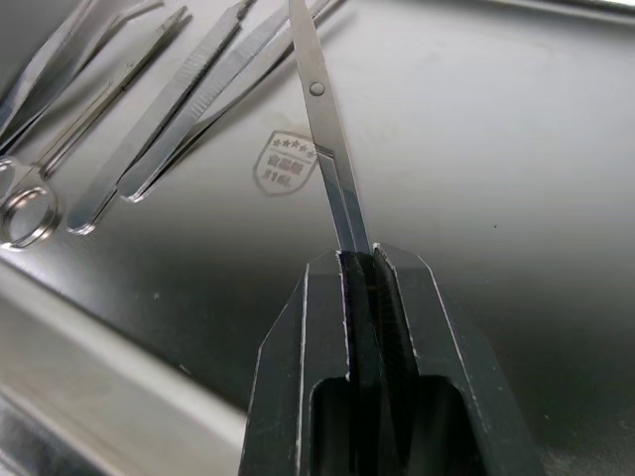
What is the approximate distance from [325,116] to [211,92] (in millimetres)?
46

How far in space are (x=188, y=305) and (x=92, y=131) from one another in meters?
0.089

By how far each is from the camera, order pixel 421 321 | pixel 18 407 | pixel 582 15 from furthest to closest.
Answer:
pixel 582 15
pixel 18 407
pixel 421 321

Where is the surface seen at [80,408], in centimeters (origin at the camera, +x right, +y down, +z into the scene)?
(-6.2, 4.6, 10.2)

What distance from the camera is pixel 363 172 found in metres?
0.116

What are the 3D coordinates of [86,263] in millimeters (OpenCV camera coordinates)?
(-73, 9, 123)

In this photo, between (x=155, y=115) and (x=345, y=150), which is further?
(x=155, y=115)

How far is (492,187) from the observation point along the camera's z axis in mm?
112

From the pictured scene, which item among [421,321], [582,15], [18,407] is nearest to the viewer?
[421,321]

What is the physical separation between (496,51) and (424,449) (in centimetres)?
13.2

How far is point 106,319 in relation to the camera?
0.368 ft

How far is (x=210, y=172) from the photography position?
12.8 centimetres

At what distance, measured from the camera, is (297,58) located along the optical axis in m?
0.140

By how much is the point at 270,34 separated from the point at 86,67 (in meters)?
0.083

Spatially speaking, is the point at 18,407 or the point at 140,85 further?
the point at 140,85

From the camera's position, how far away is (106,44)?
16.8 cm

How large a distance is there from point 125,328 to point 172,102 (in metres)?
0.084

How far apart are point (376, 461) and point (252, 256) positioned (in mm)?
65

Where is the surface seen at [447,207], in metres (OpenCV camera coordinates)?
(0.036, -0.008, 0.108)

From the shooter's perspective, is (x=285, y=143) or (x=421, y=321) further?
(x=285, y=143)

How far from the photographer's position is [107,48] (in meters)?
0.167

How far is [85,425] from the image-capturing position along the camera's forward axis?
99mm

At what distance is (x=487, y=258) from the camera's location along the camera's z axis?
10.1 centimetres
